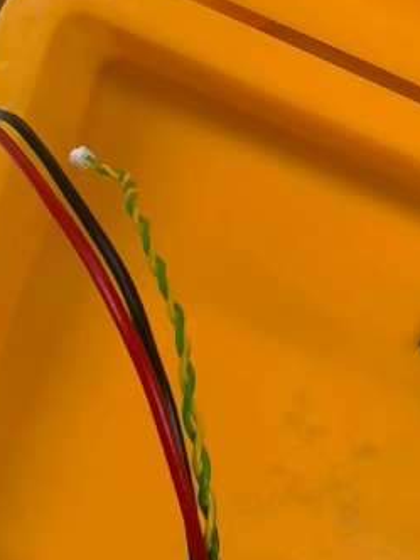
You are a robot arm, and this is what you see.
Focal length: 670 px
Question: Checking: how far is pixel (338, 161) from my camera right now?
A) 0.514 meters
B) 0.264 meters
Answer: B) 0.264 meters

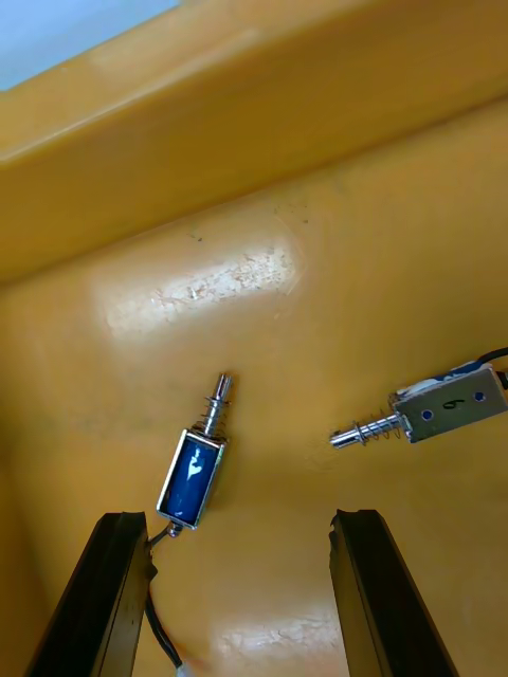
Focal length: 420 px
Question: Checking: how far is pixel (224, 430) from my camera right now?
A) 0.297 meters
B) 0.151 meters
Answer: B) 0.151 meters

